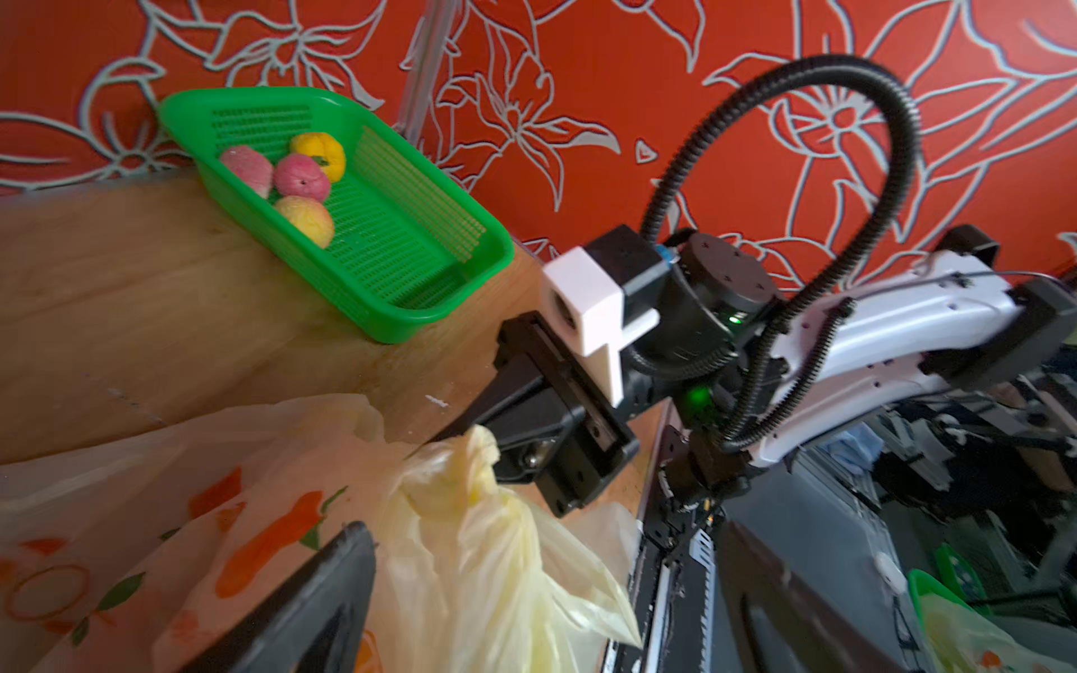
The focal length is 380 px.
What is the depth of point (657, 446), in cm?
60.1
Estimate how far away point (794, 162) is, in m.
0.584
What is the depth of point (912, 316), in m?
0.286
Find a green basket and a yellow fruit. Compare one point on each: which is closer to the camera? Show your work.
Green basket: pixel (420, 244), depth ≈ 60.6 cm
Yellow fruit: pixel (320, 146), depth ≈ 53.9 cm
Depths: 53.9 < 60.6
Closer: yellow fruit
